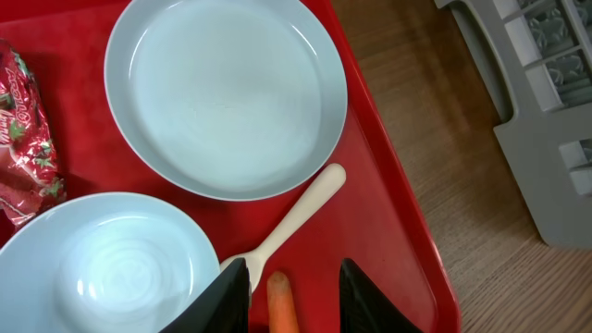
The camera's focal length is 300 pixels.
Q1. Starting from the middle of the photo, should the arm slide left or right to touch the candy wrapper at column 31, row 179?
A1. left

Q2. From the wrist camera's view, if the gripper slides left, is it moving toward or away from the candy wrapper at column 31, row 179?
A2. toward

